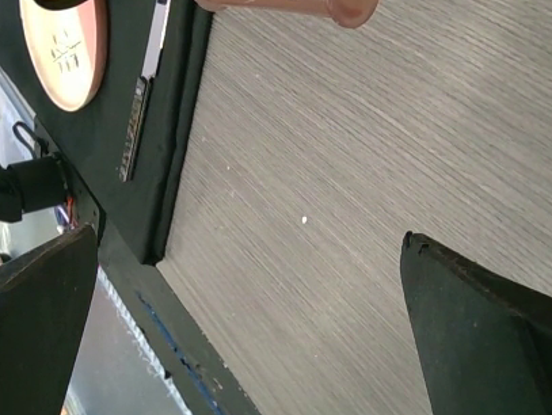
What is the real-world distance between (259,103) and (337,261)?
11.0 cm

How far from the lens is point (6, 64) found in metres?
0.671

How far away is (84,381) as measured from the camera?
2.687 feet

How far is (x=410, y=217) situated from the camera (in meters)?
0.274

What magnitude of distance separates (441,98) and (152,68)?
246mm

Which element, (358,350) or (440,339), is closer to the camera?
(440,339)

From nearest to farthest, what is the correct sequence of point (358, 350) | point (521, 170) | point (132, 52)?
1. point (521, 170)
2. point (358, 350)
3. point (132, 52)

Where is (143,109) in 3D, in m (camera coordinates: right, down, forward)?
(-0.111, -0.082, 0.436)

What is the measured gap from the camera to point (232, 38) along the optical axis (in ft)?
1.123

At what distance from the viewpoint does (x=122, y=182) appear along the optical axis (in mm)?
503

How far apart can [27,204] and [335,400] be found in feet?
1.401

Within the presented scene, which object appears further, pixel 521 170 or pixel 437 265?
pixel 521 170

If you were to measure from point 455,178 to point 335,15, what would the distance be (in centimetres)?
17.3

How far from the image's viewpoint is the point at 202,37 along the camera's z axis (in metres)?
0.359

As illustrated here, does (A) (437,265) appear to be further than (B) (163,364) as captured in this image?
No

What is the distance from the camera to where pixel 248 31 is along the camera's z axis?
329mm

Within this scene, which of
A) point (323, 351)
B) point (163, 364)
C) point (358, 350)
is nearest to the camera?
point (358, 350)

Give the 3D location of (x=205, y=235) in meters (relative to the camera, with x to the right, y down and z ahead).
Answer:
(-0.058, 0.022, 0.434)

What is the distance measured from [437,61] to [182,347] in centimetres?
38.3

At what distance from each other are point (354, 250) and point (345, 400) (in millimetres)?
109

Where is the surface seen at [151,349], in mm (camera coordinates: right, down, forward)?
(-135, 152, 574)

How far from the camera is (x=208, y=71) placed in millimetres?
372

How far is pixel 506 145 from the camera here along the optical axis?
22.6cm
